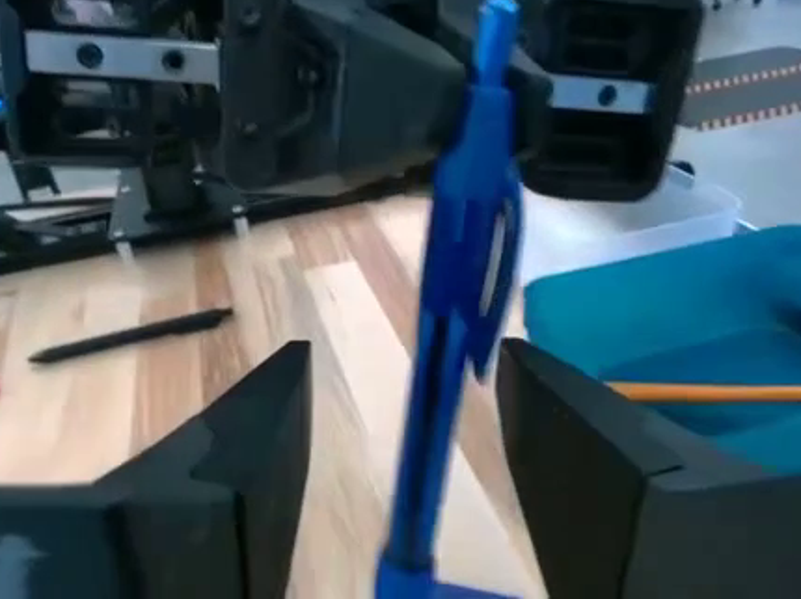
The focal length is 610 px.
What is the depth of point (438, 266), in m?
0.097
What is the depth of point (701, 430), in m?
0.310
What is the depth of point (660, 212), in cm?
45.6
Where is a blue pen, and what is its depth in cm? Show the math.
Position in the image: (468, 248)
Opposite edges: (419, 292), (508, 305)
Apparent size = √((508 − 419)² + (305 − 292)²) = 90 px
True size ≈ 1.4 cm
Depth = focal length × true size / apparent size = 610 × 1.4 / 90 = 9.5 cm
